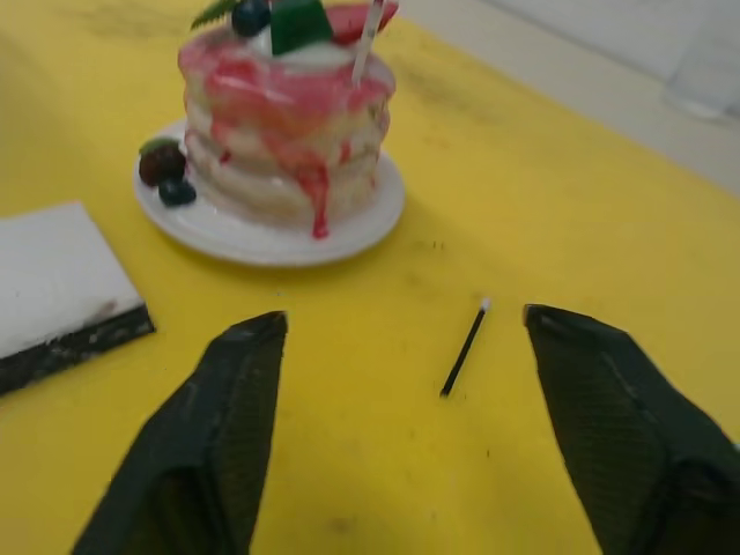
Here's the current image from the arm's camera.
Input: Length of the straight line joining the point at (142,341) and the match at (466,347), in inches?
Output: Approximately 4.5 in.
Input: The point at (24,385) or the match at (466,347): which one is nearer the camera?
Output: The point at (24,385).
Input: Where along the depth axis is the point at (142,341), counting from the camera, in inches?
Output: Approximately 5.9 in.
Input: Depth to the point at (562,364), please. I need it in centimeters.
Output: Approximately 8.8 cm.
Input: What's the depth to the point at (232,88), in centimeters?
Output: Approximately 15.4 cm.
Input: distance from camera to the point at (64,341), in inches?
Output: Approximately 5.5 in.
